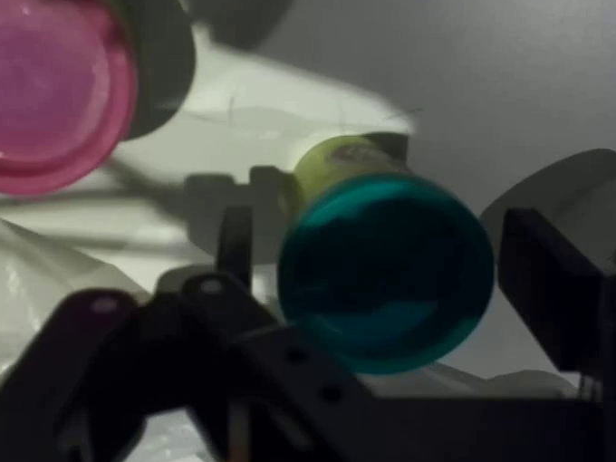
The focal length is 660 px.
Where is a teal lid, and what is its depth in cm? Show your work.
Location: (386, 259)
Opposite edges: (307, 208), (469, 334)
Size in the image = √((469 − 307)² + (334 − 208)²) = 205 px
Physical size ≈ 4.9 cm
Distance = focal length × physical size ÷ size in the image = 660 × 4.9 ÷ 205 = 15.8 cm
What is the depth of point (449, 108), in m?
0.20
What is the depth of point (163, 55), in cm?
18.9
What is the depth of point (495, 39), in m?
0.19
